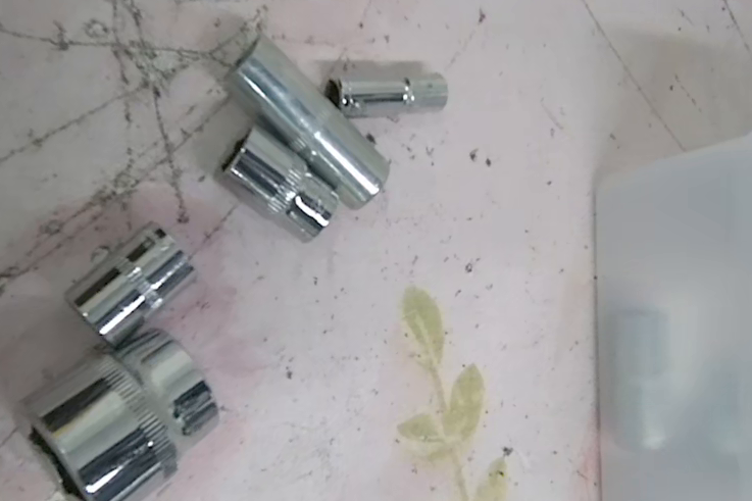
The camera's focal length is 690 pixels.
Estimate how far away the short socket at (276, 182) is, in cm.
16.8
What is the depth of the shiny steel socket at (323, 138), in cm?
17.0
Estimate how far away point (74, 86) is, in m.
0.162
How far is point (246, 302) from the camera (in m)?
0.186
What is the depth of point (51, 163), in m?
0.160
